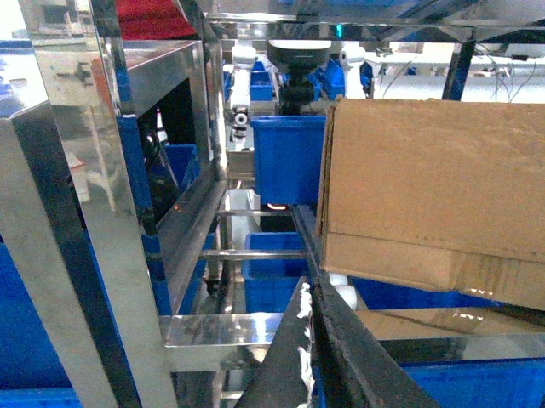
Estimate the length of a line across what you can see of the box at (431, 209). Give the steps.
True size ≈ 20.4 cm
Opposite edges: (429, 290), (436, 100)
Size in the image = √((436 − 429)² + (290 − 100)²) = 190 px
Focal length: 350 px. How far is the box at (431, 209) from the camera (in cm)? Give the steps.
Depth = focal length × true size / size in the image = 350 × 20.4 / 190 = 37.6 cm
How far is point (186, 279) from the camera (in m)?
0.461
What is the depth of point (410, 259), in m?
0.382
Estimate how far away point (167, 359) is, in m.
0.324
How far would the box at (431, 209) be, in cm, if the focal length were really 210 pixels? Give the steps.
Depth = focal length × true size / size in the image = 210 × 20.4 / 190 = 22.5 cm
